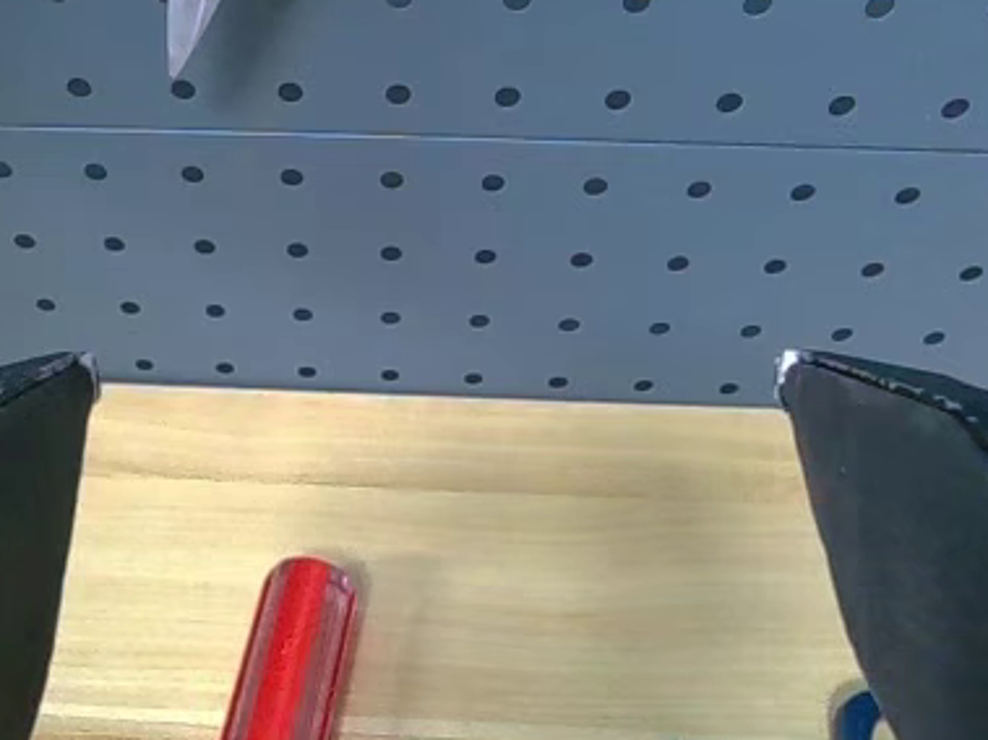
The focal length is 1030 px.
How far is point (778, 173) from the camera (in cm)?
23.4
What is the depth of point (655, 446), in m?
0.28
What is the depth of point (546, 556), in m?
0.26
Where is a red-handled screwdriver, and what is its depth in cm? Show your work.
Pixel: (285, 715)
Edges: (239, 673), (342, 699)
Apparent span = sqrt((342 - 239)^2 + (699 - 673)^2) = 106 px
Actual span: about 2.4 cm
Distance = focal length * actual span / apparent span = 1030 * 2.4 / 106 = 23.3 cm
